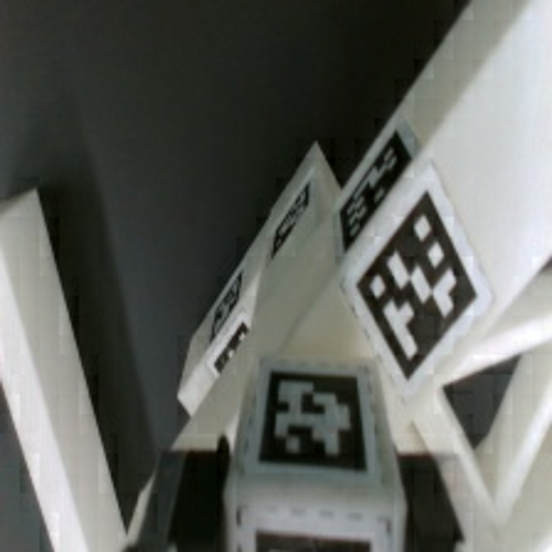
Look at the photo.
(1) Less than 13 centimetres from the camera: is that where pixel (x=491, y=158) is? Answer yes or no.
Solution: Yes.
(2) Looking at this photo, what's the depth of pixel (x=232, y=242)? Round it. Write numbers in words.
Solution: Twenty centimetres.
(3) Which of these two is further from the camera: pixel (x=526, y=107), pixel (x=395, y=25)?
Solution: Pixel (x=395, y=25).
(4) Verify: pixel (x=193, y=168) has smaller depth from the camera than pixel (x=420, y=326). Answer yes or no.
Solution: No.
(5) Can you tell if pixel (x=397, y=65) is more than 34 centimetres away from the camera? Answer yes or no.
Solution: No.
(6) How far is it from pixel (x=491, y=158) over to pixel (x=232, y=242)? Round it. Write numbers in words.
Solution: Thirteen centimetres.
